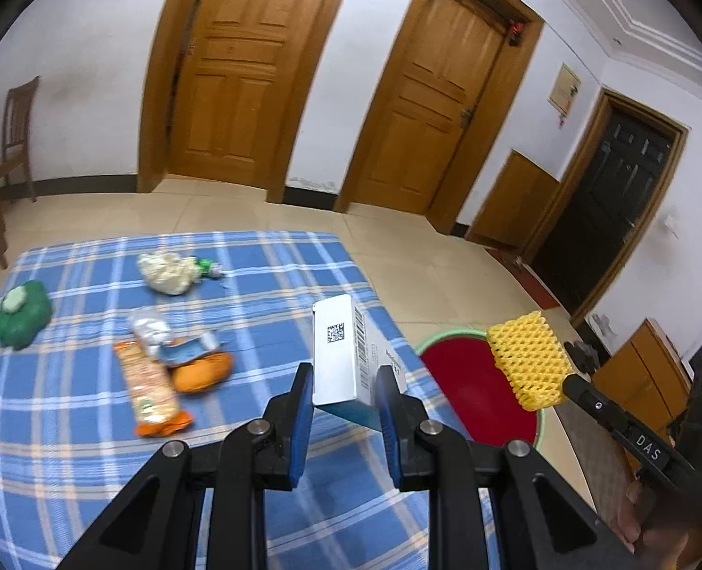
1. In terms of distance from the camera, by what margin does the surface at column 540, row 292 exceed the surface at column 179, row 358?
74.4 inches.
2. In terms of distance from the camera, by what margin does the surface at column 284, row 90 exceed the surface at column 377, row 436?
47.9 inches.
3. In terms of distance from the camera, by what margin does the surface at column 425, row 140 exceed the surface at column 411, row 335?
28.8 inches.
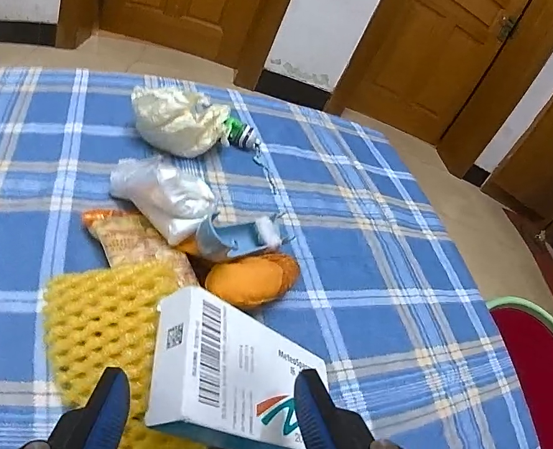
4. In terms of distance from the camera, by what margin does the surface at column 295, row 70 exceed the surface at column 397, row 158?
49.8 inches.
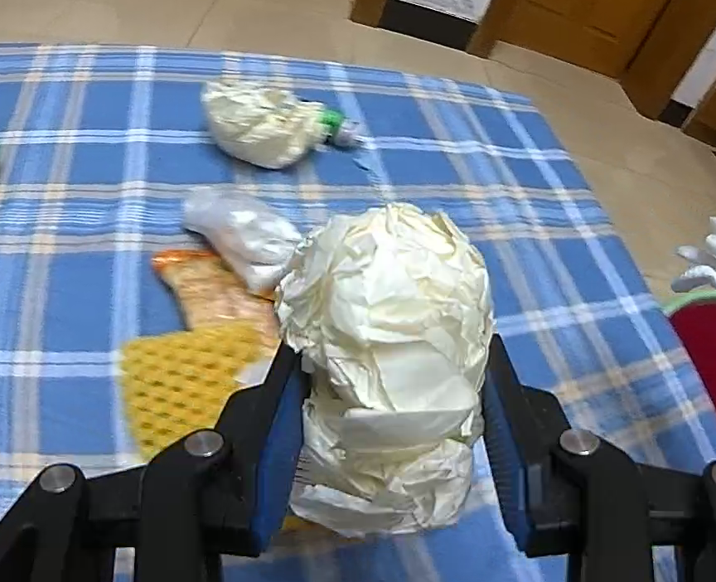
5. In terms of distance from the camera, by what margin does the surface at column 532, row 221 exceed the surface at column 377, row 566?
5.9 inches.
